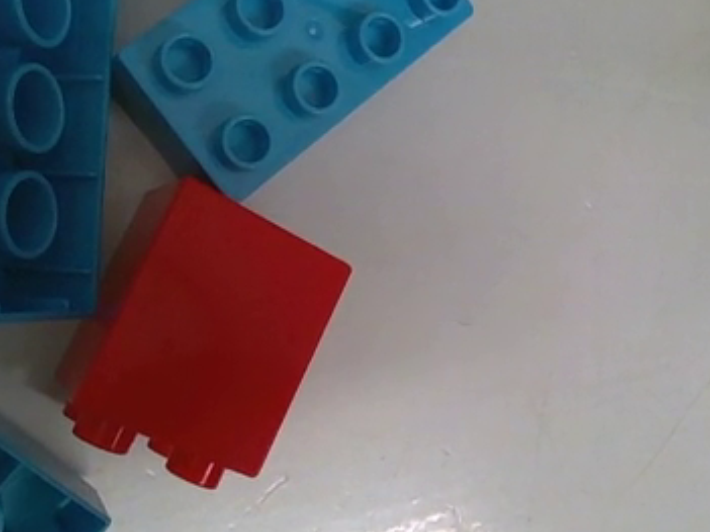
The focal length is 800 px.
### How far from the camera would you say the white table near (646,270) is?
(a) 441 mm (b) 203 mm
(b) 203 mm

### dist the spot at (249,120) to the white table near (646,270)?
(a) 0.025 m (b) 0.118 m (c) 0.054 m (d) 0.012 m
(b) 0.118 m

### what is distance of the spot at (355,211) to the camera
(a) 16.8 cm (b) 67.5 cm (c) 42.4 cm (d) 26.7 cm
(a) 16.8 cm

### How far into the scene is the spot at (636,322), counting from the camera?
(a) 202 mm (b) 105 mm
(a) 202 mm

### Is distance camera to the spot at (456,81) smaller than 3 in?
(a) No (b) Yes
(a) No

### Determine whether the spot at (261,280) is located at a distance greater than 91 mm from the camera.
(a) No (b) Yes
(b) Yes

